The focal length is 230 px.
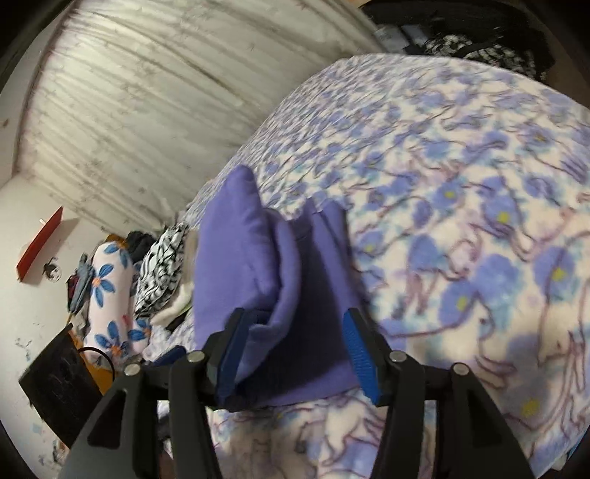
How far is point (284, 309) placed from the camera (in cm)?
19.4

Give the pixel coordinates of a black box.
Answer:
(58,379)

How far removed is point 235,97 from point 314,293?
4.353ft

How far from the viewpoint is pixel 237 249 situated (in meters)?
0.247

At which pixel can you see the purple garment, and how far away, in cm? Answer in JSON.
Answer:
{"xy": [239, 258], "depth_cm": 24.1}

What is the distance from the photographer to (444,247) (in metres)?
0.186

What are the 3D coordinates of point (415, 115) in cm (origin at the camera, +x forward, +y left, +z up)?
(29.8, -20.8, 24.2)

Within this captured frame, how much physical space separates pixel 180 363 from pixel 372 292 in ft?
0.670

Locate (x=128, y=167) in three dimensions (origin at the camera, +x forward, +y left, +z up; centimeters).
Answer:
(116.4, 116.7, 60.7)

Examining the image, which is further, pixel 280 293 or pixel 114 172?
pixel 114 172

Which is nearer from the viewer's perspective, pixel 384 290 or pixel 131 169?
pixel 384 290

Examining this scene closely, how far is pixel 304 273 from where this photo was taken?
29.0 centimetres

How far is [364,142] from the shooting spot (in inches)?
14.79

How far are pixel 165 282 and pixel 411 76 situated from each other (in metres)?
0.809

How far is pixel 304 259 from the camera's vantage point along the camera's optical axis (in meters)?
0.304

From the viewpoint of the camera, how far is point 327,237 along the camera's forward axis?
0.289 metres

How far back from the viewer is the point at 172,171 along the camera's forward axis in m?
1.321

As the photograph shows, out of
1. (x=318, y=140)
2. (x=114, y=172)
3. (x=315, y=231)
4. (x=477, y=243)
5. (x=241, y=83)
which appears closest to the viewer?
(x=477, y=243)

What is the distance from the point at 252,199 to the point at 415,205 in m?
0.192
